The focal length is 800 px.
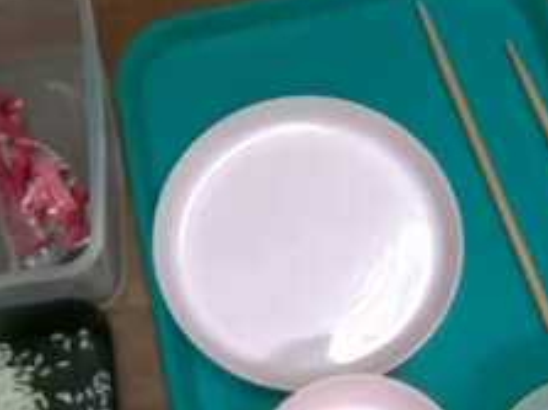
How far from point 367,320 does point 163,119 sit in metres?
0.187

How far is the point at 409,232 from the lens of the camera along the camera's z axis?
1.623 feet

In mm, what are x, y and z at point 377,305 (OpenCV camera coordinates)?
(62, 60, 481)

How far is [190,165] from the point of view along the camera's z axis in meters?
0.495

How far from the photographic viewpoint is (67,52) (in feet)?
1.693

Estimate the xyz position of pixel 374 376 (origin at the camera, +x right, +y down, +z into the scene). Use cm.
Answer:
(5.3, 9.1, 42.6)

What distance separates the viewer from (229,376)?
0.475 m

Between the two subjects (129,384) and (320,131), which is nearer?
(129,384)

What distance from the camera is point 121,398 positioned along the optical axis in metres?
0.472

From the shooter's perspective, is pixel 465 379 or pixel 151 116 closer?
pixel 465 379

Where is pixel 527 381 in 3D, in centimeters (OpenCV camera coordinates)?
(14.9, 10.4, 47.2)

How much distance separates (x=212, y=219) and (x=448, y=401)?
178mm

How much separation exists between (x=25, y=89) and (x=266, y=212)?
0.597 ft

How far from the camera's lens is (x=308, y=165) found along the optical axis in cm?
50.9

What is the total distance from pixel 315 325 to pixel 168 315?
88 millimetres

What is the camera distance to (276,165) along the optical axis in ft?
1.670

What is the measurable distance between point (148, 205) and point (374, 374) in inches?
6.83

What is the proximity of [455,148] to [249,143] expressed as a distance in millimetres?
135

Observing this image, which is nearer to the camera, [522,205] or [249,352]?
[249,352]

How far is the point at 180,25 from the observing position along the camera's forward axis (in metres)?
0.537

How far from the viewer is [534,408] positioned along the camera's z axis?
0.444 m
